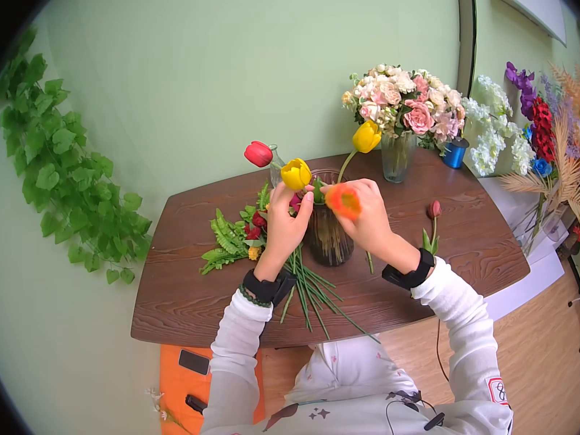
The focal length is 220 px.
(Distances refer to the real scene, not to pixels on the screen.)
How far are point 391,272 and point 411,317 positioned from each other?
151mm

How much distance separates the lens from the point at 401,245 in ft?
0.980

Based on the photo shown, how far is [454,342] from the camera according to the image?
0.229 metres

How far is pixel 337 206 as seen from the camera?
23.8cm

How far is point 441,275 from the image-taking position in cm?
26.6

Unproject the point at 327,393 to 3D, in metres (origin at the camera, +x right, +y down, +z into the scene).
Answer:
(0.082, 0.417, 0.402)

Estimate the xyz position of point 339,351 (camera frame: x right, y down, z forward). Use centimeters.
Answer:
(12.0, 33.6, 47.6)

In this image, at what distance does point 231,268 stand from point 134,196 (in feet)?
1.429

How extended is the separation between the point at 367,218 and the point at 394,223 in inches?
11.70

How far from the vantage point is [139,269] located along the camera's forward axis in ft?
2.331

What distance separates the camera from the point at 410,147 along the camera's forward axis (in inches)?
19.83

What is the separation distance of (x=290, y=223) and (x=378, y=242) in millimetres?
131

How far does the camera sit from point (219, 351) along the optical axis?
311mm

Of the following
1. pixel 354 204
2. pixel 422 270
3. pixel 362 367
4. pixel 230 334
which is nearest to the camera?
pixel 354 204

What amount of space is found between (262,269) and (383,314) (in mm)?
270

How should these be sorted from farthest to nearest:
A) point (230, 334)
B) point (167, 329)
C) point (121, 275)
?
1. point (121, 275)
2. point (167, 329)
3. point (230, 334)

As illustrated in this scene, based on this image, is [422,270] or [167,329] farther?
[167,329]

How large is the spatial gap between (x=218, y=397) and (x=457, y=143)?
91.6cm

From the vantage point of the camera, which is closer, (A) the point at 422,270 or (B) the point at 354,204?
(B) the point at 354,204

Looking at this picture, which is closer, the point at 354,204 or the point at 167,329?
the point at 354,204

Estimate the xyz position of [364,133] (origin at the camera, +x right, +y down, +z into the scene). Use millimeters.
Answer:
(106, -122, 292)

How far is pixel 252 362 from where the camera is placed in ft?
1.073

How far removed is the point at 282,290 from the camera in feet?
1.244
